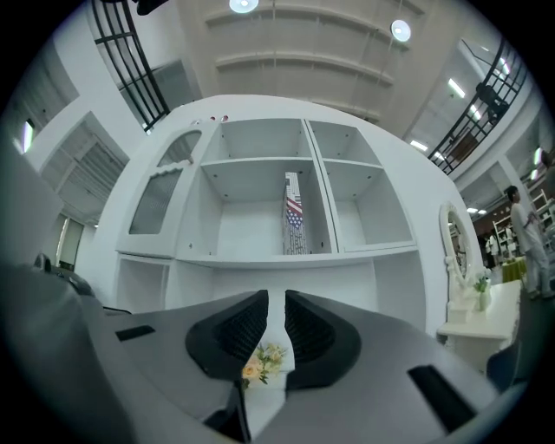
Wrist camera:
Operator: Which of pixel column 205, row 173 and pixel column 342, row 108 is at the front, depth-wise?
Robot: pixel column 205, row 173
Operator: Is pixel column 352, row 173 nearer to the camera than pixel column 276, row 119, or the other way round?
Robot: pixel column 352, row 173
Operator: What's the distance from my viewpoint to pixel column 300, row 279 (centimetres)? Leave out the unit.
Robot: 47.5
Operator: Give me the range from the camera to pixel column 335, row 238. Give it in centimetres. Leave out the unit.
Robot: 29.9
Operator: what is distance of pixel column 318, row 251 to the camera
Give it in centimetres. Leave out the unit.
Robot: 37.6
